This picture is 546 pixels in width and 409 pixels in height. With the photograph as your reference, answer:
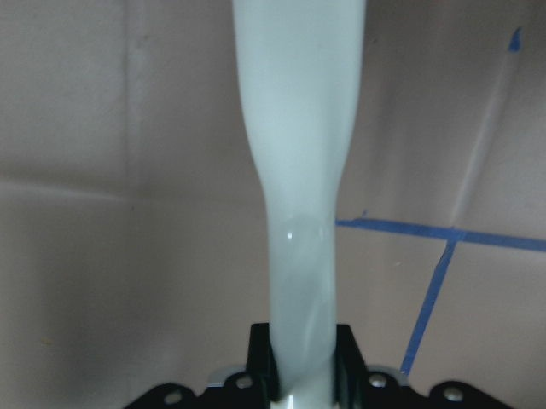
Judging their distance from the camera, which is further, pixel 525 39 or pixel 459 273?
pixel 459 273

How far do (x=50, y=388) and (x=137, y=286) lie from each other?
0.14 metres

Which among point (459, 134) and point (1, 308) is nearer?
point (459, 134)

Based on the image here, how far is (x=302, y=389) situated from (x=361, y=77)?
203mm

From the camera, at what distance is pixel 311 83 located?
0.13 m

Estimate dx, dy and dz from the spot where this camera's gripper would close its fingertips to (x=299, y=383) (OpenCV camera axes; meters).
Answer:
(-0.004, 0.004, -0.023)

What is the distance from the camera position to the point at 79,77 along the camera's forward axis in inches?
10.36

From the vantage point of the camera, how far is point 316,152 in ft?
0.45

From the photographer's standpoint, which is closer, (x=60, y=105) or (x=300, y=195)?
(x=300, y=195)

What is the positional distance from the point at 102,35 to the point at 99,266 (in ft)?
0.56

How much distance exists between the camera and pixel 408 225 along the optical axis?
0.30m

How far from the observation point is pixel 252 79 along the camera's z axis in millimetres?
138

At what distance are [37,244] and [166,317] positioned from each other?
11.6 cm

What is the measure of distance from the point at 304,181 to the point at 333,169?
1.2cm

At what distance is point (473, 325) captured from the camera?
34.0cm

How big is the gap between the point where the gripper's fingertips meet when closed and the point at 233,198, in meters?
0.15

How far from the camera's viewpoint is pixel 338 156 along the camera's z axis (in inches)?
5.61

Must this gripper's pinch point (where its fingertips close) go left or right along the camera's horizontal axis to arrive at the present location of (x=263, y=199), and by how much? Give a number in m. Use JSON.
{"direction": "left", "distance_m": 0.021}

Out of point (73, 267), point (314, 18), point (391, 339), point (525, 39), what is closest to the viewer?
point (314, 18)

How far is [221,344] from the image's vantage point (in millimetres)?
343

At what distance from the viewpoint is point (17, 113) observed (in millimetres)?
271

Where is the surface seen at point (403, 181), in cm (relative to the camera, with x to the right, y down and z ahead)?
(9.5, -1.8, 29.2)

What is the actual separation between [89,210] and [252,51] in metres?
0.22

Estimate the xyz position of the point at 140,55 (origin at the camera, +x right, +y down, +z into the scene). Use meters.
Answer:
(-0.088, -0.098, 0.259)

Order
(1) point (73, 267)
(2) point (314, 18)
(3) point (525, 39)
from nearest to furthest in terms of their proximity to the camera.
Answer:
(2) point (314, 18), (3) point (525, 39), (1) point (73, 267)

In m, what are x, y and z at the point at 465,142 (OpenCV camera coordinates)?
(0.136, -0.045, 0.282)

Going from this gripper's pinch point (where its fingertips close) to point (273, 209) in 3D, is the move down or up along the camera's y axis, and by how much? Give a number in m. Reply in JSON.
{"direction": "up", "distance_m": 0.056}
